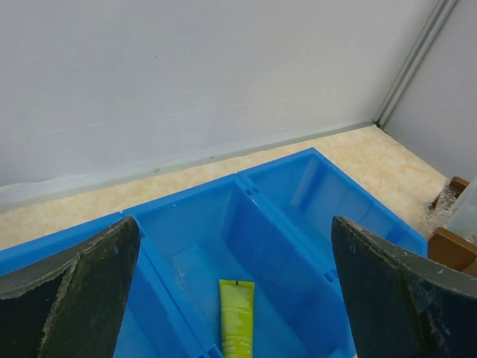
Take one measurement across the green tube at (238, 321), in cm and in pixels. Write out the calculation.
Real size ≈ 3.6 cm
Opposite edges: (221, 321), (252, 321)
Size in pixels = 252 − 221 = 31 px
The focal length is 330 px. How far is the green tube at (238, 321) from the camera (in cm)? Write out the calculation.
Distance = focal length × real size ÷ size in pixels = 330 × 3.6 ÷ 31 = 38.3 cm
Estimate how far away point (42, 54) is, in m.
0.39
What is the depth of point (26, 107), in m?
0.42
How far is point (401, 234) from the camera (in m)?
0.41
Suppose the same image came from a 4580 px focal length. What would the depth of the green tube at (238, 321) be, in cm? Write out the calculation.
Distance = focal length × real size ÷ size in pixels = 4580 × 3.6 ÷ 31 = 531.9 cm
